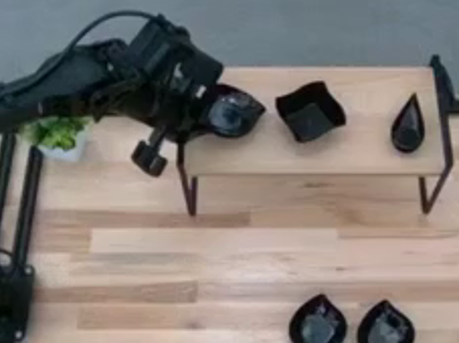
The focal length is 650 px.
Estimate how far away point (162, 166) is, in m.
0.91
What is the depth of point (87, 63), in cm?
74.4
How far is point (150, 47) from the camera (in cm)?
77.7
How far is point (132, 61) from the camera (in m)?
0.78
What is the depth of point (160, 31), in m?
0.77
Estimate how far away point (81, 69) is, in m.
0.74
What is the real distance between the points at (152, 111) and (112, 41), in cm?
10.3
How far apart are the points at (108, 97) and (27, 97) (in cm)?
9.0
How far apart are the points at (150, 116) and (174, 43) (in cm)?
11.2
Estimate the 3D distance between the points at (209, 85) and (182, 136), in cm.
8.4
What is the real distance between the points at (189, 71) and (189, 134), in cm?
8.7
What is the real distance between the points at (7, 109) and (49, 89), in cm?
5.1
